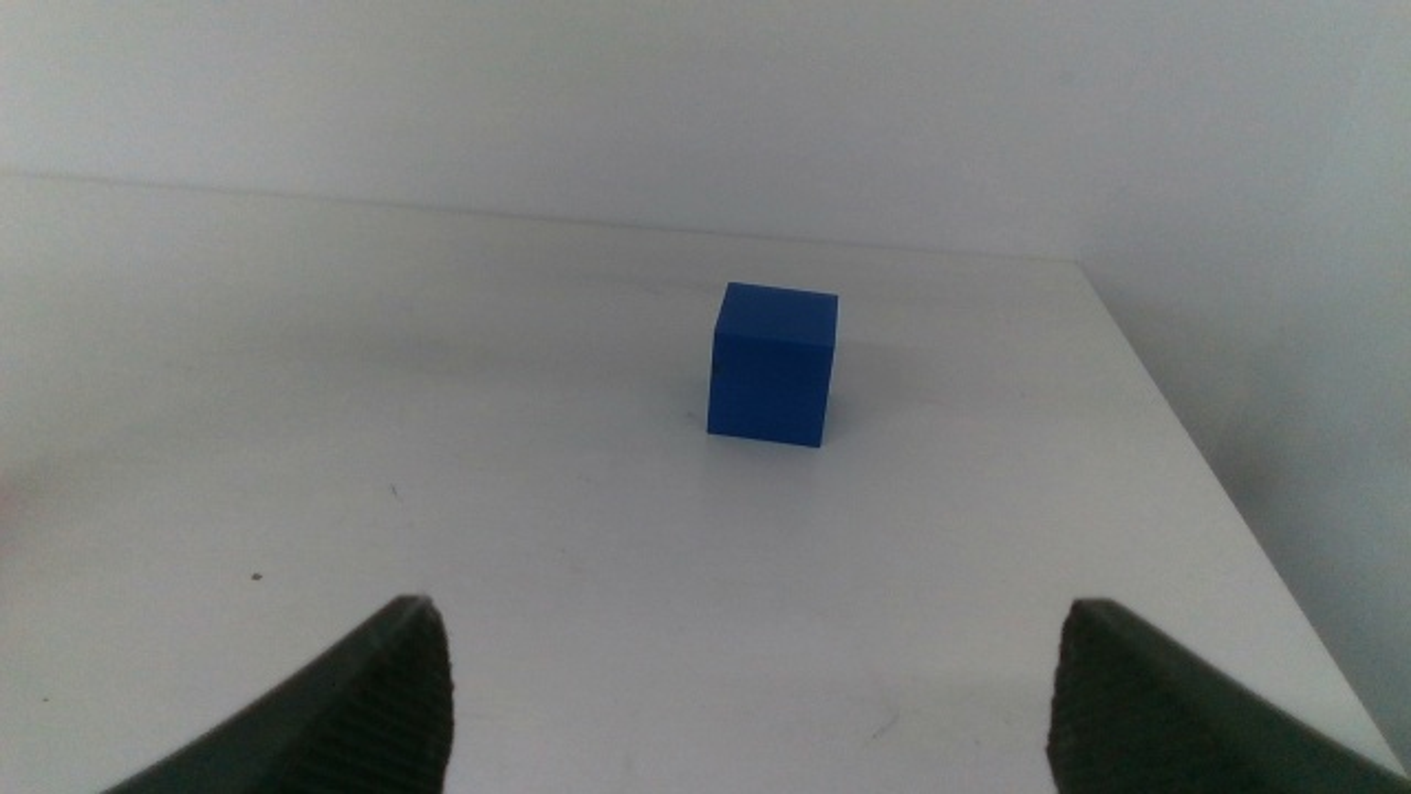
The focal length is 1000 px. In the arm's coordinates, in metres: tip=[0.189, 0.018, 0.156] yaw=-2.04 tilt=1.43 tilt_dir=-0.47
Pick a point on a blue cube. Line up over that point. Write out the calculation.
Blue cube: at (772, 365)
Going straight down, the gripper lands: below the picture
Gap right in the picture: about 0.026 m
Gap up in the picture: about 0.289 m
Picture right, in the arm's axes = (cos(yaw), sin(yaw)) = (cos(-2.04), sin(-2.04)) = (-0.452, -0.892)
Picture up, in the arm's axes = (-sin(yaw), cos(yaw)) = (0.892, -0.452)
Move = gap right * picture right + gap up * picture up = 0.026 * (-0.452, -0.892) + 0.289 * (0.892, -0.452) = (0.246, -0.154) m
Goal = tip + move = (0.189, 0.018) + (0.246, -0.154) = (0.435, -0.136) m
Distance to move = sqrt(0.246^2 + (-0.154)^2) = 0.290 m
Lined up already (within 0.02 m)? 0.290 >= 0.02, so no
